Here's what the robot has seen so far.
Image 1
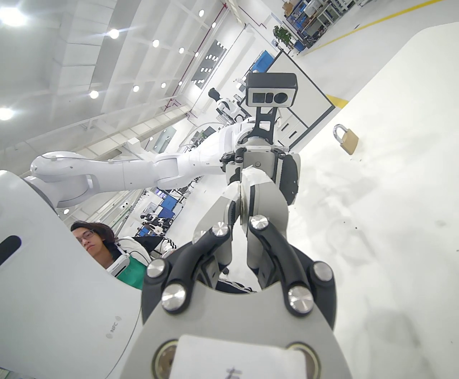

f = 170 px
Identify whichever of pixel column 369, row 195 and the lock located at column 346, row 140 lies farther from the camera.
the lock located at column 346, row 140
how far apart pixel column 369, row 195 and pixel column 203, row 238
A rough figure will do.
1 foot
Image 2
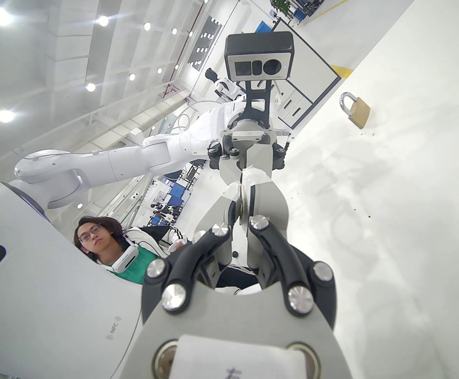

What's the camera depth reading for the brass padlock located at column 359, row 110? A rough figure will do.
1 foot
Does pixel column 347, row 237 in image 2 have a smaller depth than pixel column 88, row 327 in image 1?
yes
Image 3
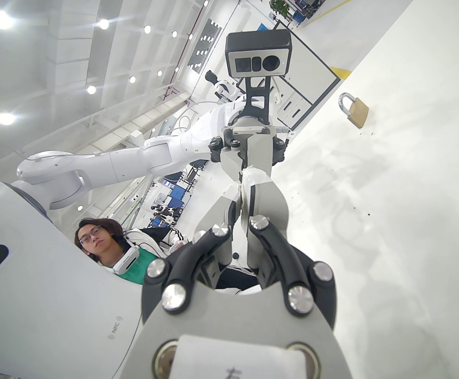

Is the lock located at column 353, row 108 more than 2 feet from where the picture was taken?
no
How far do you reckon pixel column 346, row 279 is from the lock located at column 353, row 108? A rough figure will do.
1 foot
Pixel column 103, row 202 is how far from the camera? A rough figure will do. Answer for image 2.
15 feet
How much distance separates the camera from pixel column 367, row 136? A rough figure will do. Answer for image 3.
1 foot
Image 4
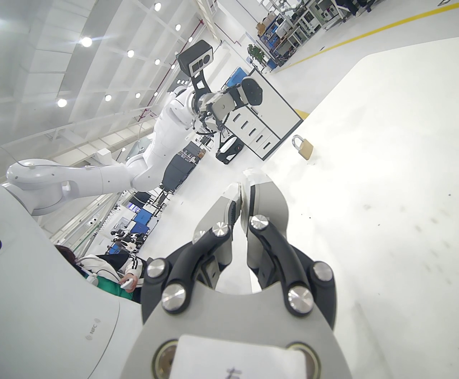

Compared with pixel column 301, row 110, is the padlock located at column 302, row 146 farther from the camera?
no
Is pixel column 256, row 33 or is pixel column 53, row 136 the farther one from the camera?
pixel column 256, row 33
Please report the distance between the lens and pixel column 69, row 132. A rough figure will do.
14 feet
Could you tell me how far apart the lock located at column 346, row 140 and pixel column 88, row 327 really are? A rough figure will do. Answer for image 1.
2 feet
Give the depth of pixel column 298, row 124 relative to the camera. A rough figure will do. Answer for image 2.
7 feet
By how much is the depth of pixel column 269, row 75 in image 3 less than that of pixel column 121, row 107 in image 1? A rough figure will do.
15 feet
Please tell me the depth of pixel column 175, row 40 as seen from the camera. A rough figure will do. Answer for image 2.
17 feet
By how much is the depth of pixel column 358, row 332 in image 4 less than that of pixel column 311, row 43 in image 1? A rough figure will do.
15 feet
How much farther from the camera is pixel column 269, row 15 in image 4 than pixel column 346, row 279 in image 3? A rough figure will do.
14 feet
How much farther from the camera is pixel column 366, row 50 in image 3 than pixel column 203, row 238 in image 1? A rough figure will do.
5 feet
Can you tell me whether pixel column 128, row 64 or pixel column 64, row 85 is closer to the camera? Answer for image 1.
pixel column 64, row 85
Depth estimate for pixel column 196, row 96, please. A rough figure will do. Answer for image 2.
20 feet
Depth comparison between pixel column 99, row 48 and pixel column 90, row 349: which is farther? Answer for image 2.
pixel column 99, row 48
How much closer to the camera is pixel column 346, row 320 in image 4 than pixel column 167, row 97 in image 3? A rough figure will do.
20 feet
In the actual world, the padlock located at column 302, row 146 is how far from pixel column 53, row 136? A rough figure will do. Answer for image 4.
19 feet
